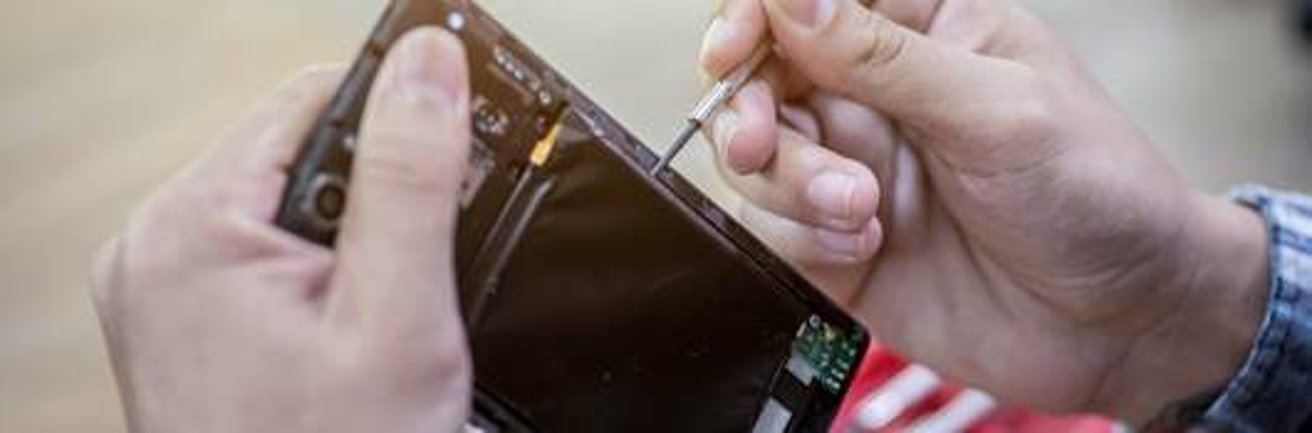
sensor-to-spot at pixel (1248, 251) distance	56.1 centimeters
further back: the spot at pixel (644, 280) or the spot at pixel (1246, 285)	the spot at pixel (1246, 285)
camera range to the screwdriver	50.7 centimeters
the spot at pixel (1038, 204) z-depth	52.7 centimeters
